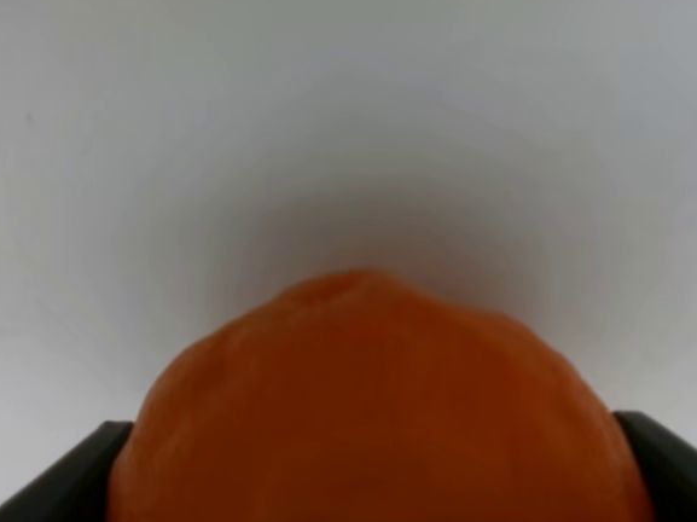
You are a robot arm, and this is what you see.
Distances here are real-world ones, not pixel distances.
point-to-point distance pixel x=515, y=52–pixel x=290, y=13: 37 mm
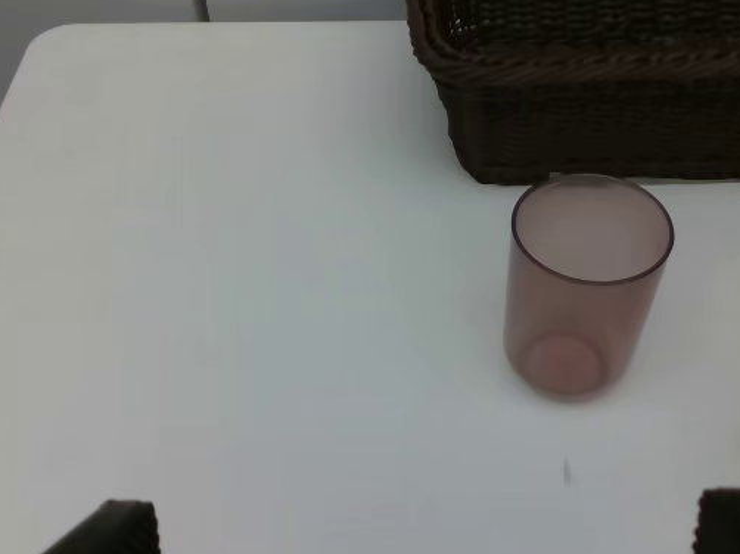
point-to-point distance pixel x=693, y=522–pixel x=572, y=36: 361 mm
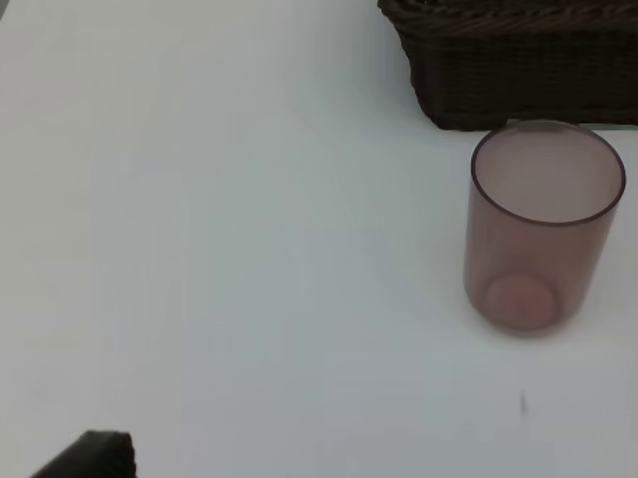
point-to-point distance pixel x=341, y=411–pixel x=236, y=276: 101 mm
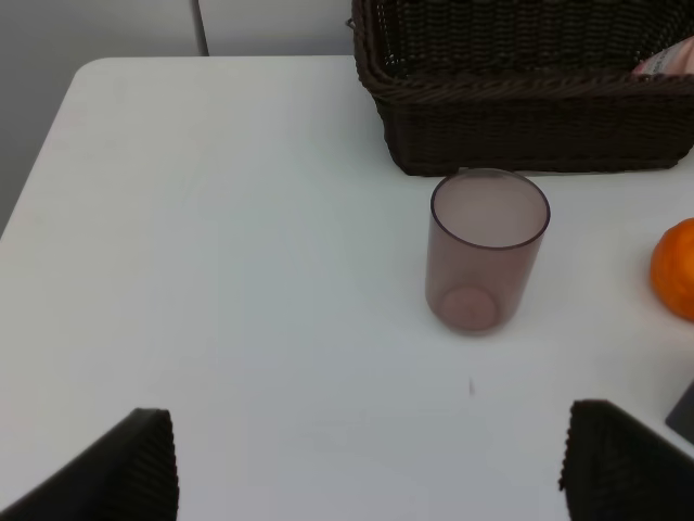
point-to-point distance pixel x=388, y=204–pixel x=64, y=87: 404 mm
